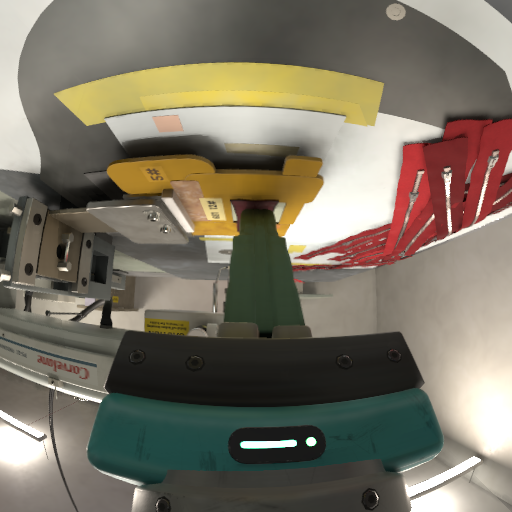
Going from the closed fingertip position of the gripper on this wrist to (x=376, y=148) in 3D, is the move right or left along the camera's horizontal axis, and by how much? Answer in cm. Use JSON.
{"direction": "right", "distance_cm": 6.2}

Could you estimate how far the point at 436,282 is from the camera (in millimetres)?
2289

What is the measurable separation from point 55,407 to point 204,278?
13.540 ft

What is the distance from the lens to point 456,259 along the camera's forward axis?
77.91 inches

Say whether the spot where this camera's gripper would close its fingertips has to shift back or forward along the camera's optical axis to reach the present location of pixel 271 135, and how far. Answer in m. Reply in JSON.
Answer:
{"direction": "back", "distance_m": 0.057}

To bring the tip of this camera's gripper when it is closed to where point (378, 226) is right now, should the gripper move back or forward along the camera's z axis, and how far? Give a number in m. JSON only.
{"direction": "forward", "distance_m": 0.070}

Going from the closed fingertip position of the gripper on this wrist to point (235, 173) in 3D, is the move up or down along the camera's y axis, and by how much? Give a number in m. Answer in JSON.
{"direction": "up", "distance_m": 0.018}

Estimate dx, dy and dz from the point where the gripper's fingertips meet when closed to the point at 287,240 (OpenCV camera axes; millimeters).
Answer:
(37, 5, 132)

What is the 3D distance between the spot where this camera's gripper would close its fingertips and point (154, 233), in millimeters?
92

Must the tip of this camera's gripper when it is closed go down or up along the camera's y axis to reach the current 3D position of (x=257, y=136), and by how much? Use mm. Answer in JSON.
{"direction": "up", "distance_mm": 33}

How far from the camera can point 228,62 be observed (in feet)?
0.23

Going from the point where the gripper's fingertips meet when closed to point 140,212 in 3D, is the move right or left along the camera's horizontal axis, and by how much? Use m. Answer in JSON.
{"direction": "left", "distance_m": 0.077}

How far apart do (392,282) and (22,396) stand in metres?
6.15

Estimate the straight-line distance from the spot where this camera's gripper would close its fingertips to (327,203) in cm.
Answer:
6.2

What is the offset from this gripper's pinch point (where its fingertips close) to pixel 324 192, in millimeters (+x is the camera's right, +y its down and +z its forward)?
(48, -21, 4)

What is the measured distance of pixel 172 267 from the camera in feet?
1.72

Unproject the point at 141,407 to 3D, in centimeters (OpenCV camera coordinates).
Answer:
(-2.5, 3.2, 4.3)

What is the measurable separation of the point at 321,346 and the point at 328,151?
9.9 cm

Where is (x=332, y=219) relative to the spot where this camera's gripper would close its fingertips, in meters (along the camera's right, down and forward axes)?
(0.070, -0.010, 0.057)

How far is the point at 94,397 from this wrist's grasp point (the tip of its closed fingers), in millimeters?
337
